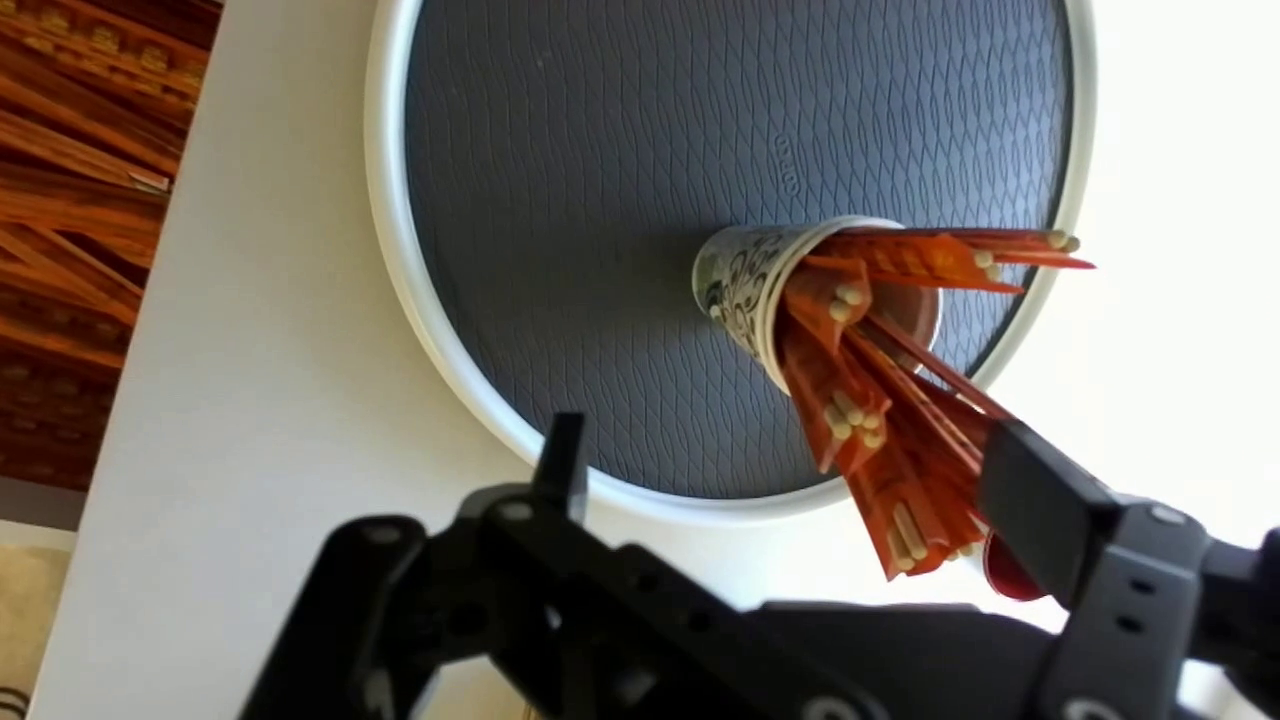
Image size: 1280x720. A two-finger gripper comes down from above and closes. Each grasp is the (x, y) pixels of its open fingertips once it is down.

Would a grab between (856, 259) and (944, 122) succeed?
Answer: No

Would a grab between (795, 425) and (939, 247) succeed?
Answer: No

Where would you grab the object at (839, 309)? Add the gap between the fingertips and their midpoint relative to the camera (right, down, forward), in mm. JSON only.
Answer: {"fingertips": [[935, 322], [1019, 196]], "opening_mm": 47, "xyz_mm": [105, -32, 232]}

